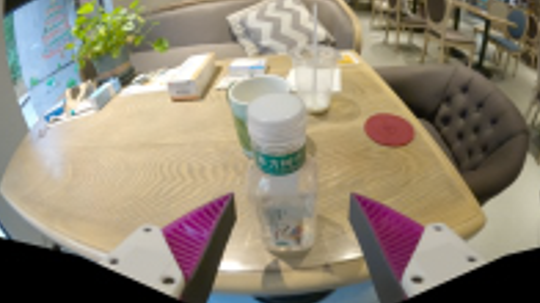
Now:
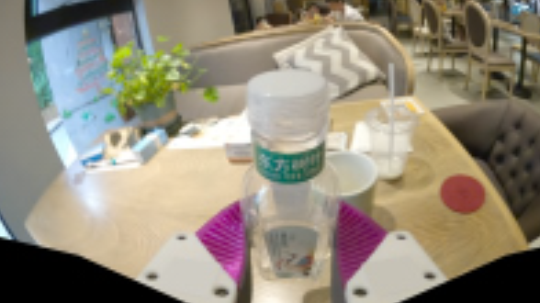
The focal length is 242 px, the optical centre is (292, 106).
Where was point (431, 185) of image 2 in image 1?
[356, 120]
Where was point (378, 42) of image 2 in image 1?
[331, 8]
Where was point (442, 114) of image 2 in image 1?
[383, 72]
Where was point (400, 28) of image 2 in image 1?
[361, 2]
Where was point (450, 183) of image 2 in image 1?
[376, 119]
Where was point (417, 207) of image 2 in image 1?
[339, 137]
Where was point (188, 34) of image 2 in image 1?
out of view
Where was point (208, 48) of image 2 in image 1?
[165, 11]
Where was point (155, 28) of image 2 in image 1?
out of view
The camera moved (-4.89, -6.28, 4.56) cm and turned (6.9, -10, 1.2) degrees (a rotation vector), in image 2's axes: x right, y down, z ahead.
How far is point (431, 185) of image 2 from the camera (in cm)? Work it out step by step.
Match in image 1: (356, 120)
Lens distortion: too large to triangulate
Depth ≈ 33.5 cm
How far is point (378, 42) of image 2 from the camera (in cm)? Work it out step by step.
Match in image 1: (331, 8)
Lens distortion: too large to triangulate
Depth ≈ 130.4 cm
